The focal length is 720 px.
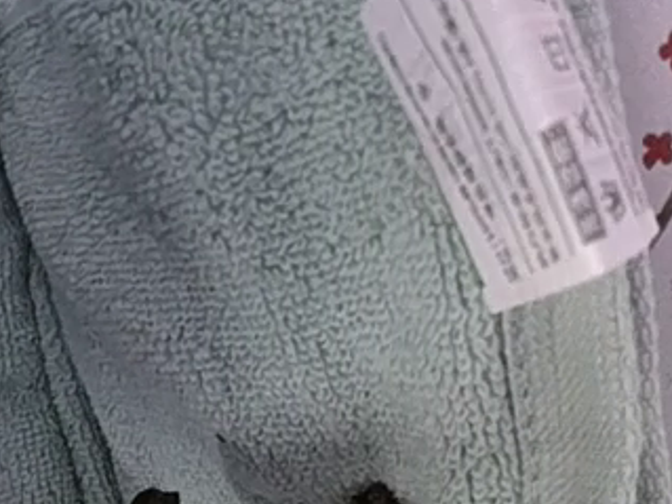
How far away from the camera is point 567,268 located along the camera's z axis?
0.07 metres

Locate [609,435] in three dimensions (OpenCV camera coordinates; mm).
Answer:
(30, 20, 73)

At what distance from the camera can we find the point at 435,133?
75 mm

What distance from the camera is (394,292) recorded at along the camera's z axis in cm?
8.5

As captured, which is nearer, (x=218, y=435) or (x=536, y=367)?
(x=536, y=367)

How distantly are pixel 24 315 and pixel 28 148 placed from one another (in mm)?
31

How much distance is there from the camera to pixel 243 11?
86 mm

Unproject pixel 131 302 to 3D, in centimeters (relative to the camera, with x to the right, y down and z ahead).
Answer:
(-3.2, 0.8, 10.9)

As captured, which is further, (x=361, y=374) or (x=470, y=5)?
(x=361, y=374)

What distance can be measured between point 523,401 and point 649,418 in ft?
0.05

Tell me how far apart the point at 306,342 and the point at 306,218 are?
0.054 feet

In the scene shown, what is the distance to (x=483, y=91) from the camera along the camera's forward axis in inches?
2.68

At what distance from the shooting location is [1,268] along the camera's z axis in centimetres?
12.3

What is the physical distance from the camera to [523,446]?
79mm

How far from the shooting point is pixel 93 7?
0.10 m

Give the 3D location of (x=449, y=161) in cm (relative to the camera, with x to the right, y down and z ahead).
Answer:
(1.2, -0.9, 7.4)

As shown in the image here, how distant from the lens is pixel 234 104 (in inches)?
3.55

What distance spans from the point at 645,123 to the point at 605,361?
25mm

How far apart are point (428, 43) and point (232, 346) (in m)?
0.05

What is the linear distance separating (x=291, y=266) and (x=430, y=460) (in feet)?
0.10

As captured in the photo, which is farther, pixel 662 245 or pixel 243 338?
pixel 243 338
